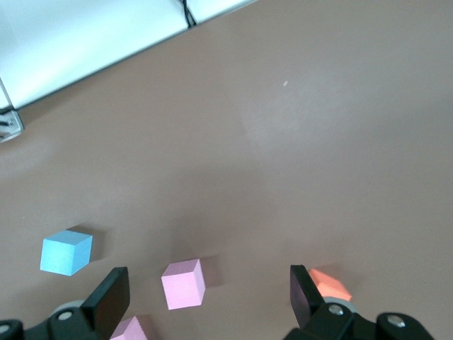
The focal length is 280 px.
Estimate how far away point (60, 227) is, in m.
0.56
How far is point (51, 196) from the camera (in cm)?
55.1
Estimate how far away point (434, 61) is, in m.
0.48
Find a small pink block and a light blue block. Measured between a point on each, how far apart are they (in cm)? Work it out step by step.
Small pink block: at (182, 281), depth ≈ 48.4 cm
Light blue block: at (66, 249), depth ≈ 49.3 cm
Offset across the image ≈ 21.9 cm
Depth offset = 49.3 - 48.4 = 0.9 cm
Straight-line distance = √(offset across the image² + depth offset²) = √(21.9² + 0.9²) = 21.9 cm
